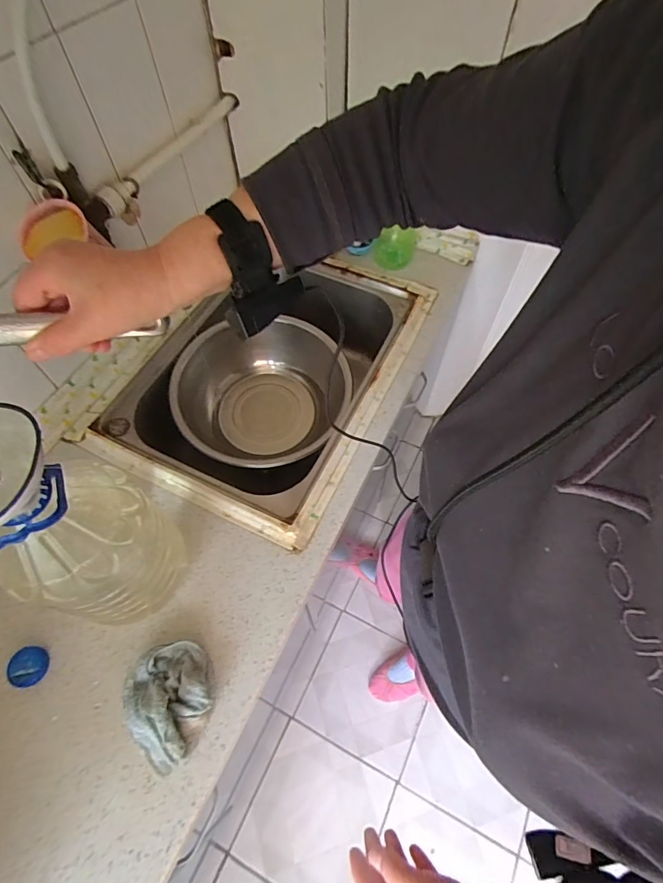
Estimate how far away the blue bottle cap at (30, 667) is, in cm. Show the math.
Opposite edges: (6, 667), (49, 667)
True size ~ 5.8 cm
Size in the image = 49 - 6 = 43 px
Focal length ~ 440 px
Distance = focal length * true size / size in the image = 440 * 5.8 / 43 = 59.3 cm
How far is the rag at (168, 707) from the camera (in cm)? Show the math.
Opposite edges: (168, 644), (168, 775)
True size ~ 16.9 cm
Size in the image = 775 - 644 = 131 px
Distance = focal length * true size / size in the image = 440 * 16.9 / 131 = 56.8 cm
